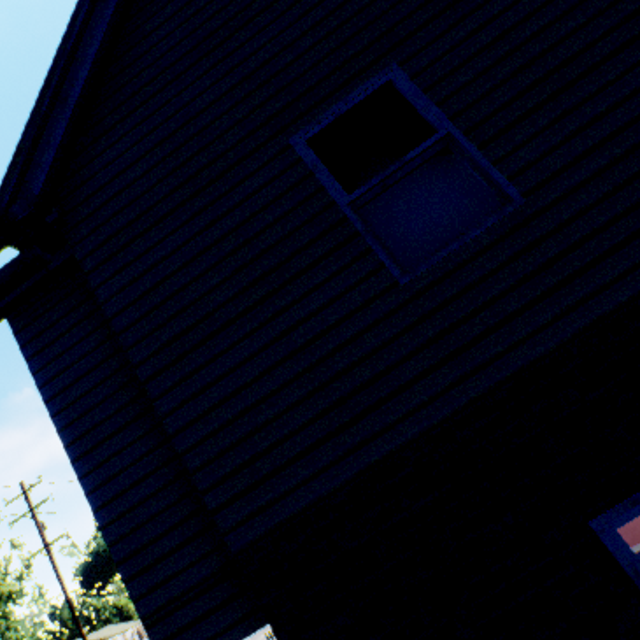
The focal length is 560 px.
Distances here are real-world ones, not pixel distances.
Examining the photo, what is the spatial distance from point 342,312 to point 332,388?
57 cm

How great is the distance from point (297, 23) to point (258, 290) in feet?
8.01

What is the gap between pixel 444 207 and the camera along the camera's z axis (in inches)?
594

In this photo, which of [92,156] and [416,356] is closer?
[416,356]

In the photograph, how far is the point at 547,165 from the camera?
14.0ft

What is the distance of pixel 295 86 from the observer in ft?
15.9

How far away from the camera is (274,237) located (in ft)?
14.8

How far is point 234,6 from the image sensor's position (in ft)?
17.1

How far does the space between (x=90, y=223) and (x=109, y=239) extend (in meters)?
0.28

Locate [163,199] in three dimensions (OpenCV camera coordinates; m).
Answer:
(-1.37, -1.05, 4.80)

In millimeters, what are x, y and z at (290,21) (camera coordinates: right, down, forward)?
(-293, -2604, 5055)

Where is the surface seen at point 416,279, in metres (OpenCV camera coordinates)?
(0.67, -0.29, 4.21)

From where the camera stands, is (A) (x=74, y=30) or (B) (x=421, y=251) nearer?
(A) (x=74, y=30)

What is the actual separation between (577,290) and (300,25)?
10.5ft

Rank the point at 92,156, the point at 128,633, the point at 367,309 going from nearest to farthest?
the point at 367,309, the point at 92,156, the point at 128,633

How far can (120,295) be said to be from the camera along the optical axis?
462 centimetres

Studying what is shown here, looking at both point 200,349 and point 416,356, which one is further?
point 200,349

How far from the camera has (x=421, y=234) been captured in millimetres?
14993

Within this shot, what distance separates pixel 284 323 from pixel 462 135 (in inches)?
76.0

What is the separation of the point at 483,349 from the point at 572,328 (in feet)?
1.86

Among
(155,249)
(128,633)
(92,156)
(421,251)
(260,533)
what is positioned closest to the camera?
(260,533)

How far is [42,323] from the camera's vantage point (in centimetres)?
531

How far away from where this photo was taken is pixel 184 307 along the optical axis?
4.47m
